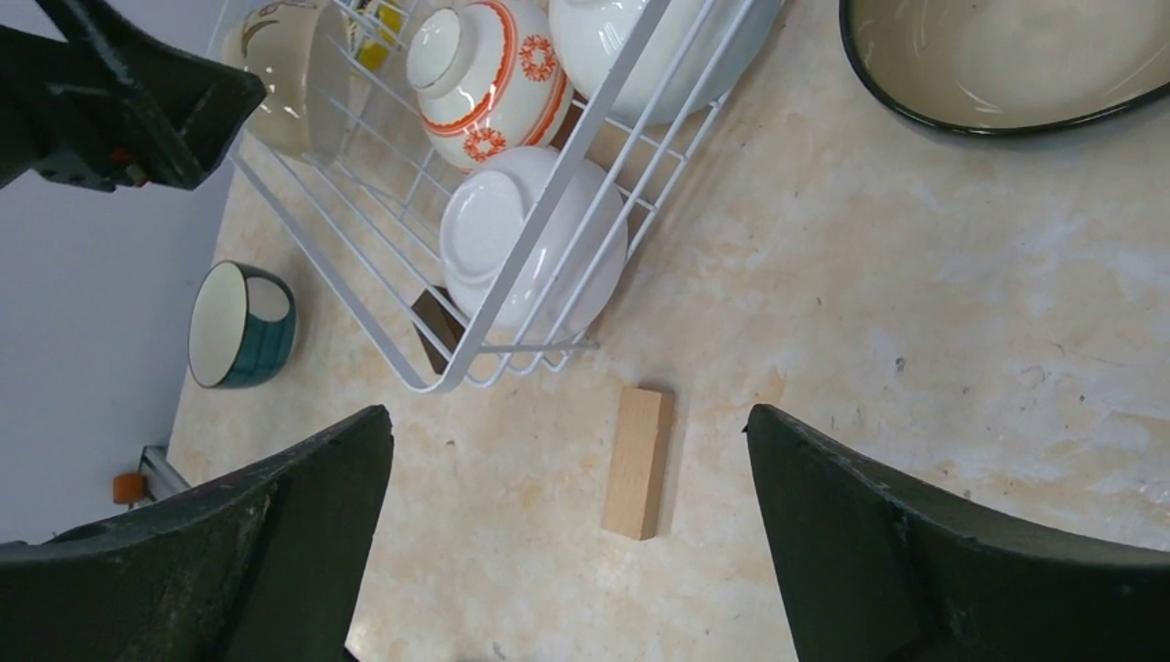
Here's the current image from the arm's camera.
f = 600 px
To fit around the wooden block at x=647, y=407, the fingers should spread 28 mm.
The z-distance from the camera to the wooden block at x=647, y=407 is 304 mm.
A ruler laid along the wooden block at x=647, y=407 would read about 74 mm.
